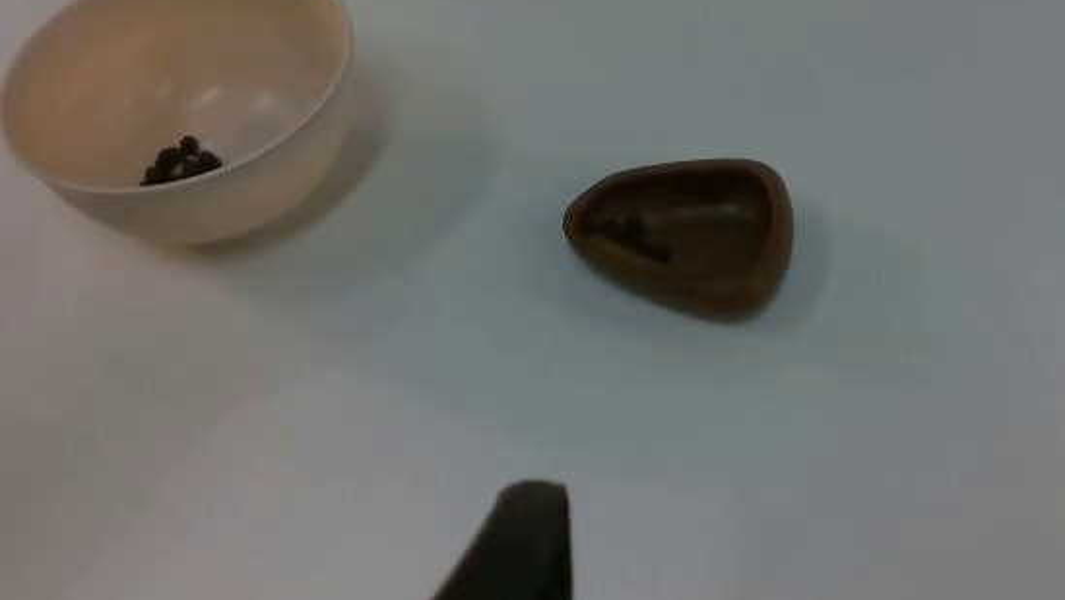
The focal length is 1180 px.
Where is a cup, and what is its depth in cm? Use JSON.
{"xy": [685, 230], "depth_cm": 50.0}
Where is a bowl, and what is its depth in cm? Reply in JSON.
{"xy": [179, 63], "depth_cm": 56.0}
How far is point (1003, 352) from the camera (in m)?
0.458
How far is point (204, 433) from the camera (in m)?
0.456
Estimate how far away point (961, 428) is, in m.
0.438
